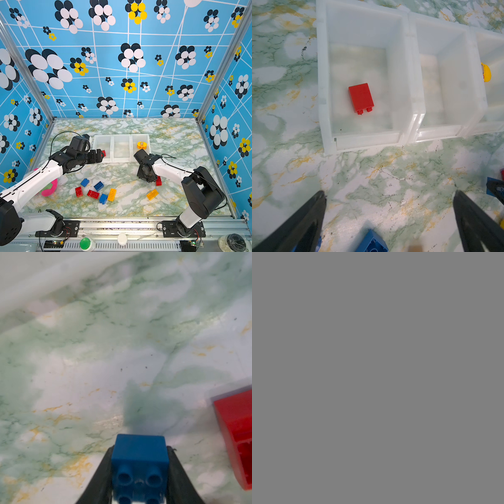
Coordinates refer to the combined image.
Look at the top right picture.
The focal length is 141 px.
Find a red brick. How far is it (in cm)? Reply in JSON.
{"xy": [361, 98], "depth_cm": 22.6}
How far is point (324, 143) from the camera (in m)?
0.174
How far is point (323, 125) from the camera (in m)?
0.156
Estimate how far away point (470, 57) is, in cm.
23.7
